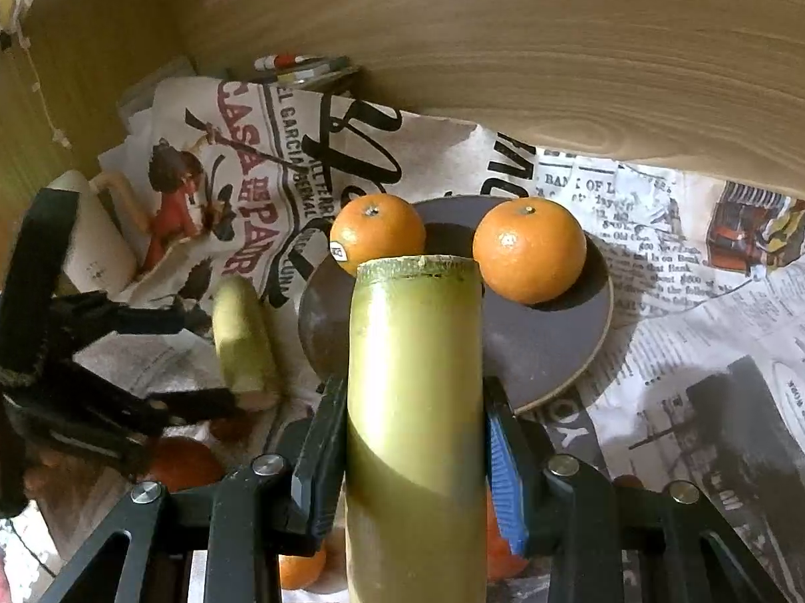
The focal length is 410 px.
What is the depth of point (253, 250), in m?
0.354
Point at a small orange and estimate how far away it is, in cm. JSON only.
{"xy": [527, 242], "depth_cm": 21.7}
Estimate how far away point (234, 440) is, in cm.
21.6
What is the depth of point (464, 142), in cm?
33.0
